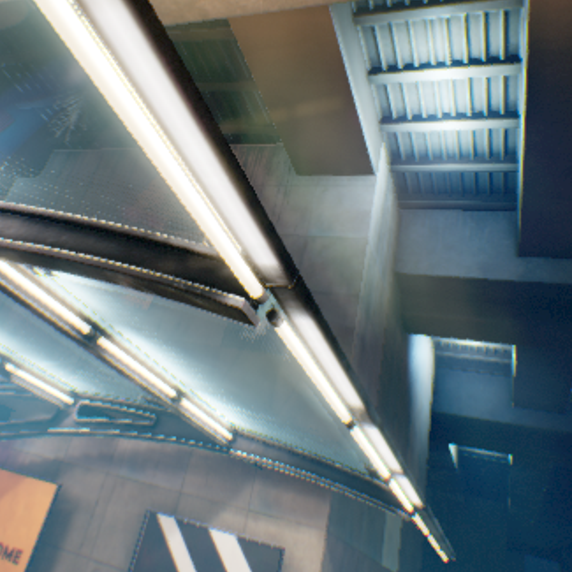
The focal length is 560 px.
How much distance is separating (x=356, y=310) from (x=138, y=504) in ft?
19.6

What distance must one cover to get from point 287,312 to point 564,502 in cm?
5624

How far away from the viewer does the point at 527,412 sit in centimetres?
2762

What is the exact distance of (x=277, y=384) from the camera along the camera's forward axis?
493 inches

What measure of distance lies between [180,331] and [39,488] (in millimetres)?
4226

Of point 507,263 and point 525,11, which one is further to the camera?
point 507,263

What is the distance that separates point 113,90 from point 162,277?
1687 mm

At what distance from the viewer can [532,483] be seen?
41333 mm

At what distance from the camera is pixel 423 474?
2483 cm

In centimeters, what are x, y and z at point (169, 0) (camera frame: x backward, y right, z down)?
(-928, -210, -514)

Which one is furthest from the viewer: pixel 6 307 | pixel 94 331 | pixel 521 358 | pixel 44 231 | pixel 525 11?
pixel 521 358

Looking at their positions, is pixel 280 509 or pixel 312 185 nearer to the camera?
pixel 280 509

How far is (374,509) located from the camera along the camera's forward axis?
604 inches

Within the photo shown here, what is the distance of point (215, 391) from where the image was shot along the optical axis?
42.2 ft

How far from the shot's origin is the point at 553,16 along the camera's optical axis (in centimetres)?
919

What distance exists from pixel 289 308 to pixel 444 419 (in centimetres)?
2783

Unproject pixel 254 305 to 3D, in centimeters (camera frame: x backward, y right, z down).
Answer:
(-332, -19, 9)

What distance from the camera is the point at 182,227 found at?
1522 cm

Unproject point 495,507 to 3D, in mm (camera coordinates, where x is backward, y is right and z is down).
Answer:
(-56449, 18307, 18883)

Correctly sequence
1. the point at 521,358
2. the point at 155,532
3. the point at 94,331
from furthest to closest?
the point at 521,358
the point at 155,532
the point at 94,331

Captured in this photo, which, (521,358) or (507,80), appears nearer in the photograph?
(507,80)

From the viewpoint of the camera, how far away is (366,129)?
1311 cm

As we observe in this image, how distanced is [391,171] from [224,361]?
718cm
